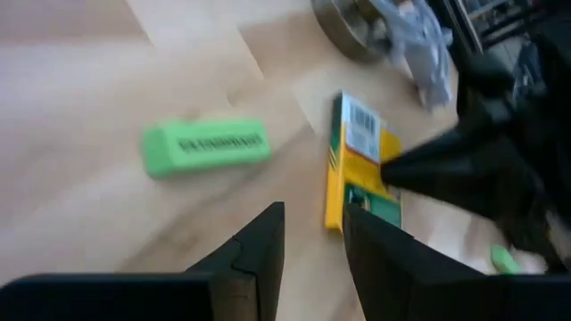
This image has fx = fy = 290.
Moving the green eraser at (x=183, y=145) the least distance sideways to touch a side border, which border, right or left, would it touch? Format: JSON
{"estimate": "left"}

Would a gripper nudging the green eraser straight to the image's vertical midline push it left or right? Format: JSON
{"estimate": "right"}

